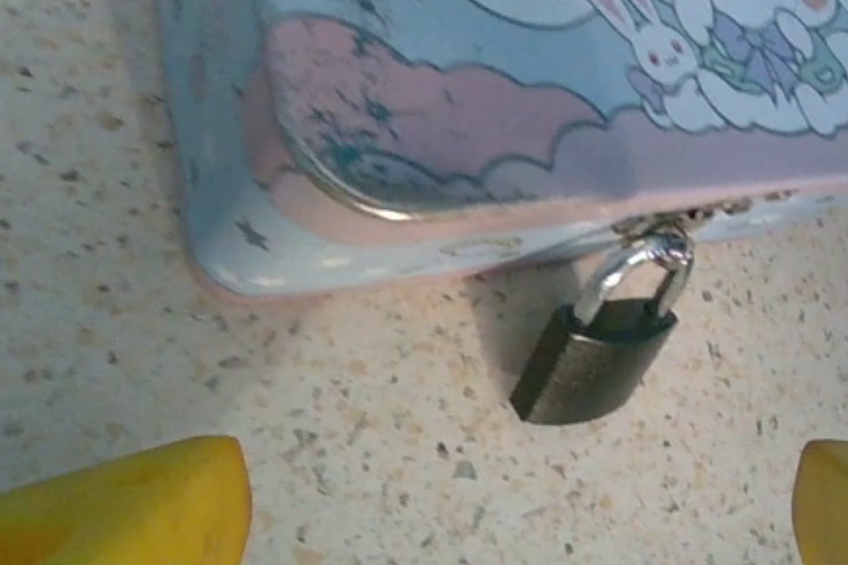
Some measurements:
<question>The padlock seen at (596, 340) would fall on which page of a book spread, left or right, if the image is printed mirrored?</question>
<answer>Left</answer>
<question>Sorting detections by x ascending, would the padlock seen at (596, 340) come after or before an object sitting exactly at the image centre?</question>
<answer>After</answer>
